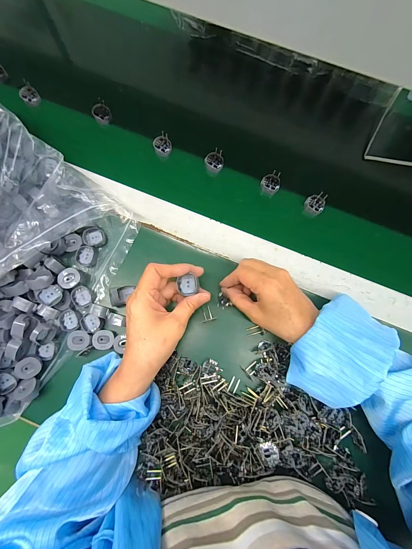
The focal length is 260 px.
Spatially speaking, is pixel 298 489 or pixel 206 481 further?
pixel 206 481

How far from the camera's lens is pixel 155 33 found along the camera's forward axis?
51.1 centimetres

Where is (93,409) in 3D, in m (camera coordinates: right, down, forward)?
(-0.114, 0.138, 0.263)

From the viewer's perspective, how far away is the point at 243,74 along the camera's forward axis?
530mm

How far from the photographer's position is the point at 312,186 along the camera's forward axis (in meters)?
0.64

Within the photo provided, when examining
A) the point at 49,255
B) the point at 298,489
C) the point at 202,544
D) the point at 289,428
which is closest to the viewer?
the point at 202,544

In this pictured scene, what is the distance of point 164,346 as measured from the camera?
272 millimetres

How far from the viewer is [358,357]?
262mm

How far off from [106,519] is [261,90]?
72.6 centimetres

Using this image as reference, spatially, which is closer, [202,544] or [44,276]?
[202,544]

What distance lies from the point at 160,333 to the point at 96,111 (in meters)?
0.38

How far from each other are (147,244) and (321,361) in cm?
26.7

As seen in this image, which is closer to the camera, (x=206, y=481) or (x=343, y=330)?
(x=343, y=330)

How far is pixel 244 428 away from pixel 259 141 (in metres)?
0.60

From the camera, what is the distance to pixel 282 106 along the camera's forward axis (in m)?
0.55

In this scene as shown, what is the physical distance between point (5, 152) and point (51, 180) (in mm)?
61

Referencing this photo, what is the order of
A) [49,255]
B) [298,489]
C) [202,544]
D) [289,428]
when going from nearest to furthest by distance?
1. [202,544]
2. [298,489]
3. [289,428]
4. [49,255]

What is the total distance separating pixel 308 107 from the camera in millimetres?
531

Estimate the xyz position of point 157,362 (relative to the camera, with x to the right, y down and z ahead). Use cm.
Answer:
(-5.1, 9.2, 27.1)

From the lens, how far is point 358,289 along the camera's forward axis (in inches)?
14.59

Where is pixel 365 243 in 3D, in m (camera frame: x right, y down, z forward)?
(0.250, -0.048, 0.404)

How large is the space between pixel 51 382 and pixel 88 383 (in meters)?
0.11

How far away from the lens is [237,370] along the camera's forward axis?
34.9 cm
